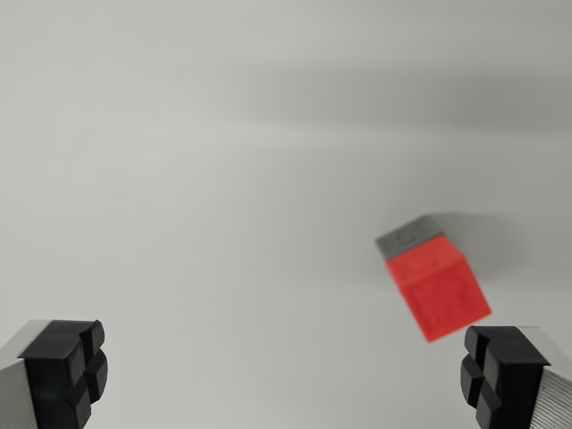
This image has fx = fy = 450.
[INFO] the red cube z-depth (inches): 13.5
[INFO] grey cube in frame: YES
